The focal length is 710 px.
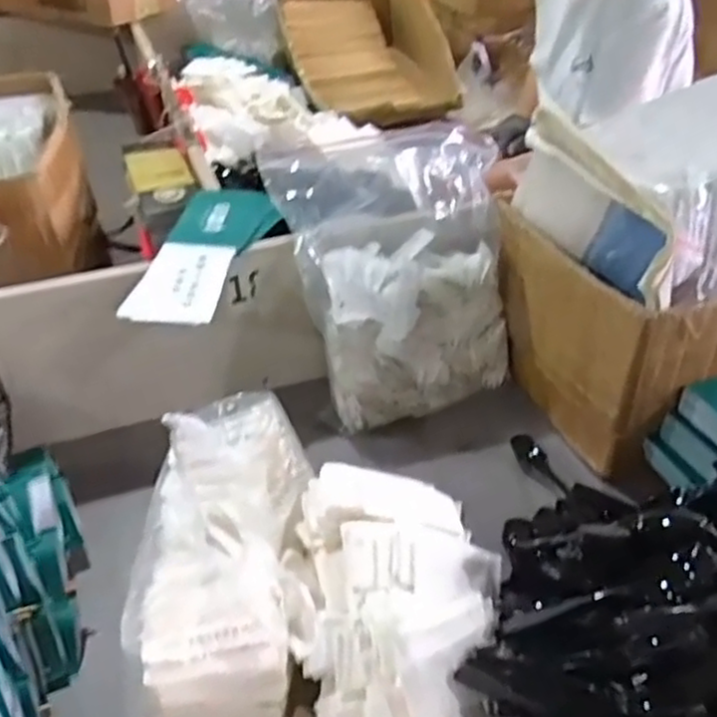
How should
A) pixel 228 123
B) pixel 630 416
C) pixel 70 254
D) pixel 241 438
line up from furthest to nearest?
pixel 228 123 → pixel 70 254 → pixel 630 416 → pixel 241 438

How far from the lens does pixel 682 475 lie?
0.687 meters

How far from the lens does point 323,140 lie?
1557mm

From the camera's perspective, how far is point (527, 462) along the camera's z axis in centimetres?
77.9

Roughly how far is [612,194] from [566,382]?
0.694ft

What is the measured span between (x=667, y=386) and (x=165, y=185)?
2.302ft

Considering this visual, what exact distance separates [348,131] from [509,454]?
3.391 ft

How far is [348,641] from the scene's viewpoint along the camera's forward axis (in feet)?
1.734

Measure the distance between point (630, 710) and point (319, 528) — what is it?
269 mm

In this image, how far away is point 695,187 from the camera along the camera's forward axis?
0.661 meters

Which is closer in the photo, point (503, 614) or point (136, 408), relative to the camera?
point (503, 614)

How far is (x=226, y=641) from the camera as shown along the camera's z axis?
1.608 ft

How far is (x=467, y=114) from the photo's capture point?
1.976m

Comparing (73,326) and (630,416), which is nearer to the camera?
(630,416)

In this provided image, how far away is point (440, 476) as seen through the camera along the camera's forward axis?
784 mm

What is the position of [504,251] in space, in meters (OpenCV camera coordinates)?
(0.173, -0.123, 0.835)

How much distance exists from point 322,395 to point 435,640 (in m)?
0.418

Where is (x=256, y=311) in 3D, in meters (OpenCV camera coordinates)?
(-0.119, -0.054, 0.861)

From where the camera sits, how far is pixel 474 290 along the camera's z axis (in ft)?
2.707

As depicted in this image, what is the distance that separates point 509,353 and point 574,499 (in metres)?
0.248

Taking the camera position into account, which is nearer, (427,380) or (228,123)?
(427,380)

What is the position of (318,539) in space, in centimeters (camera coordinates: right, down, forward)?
(-3.2, 15.2, 59.0)

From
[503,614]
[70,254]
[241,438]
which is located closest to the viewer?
[503,614]
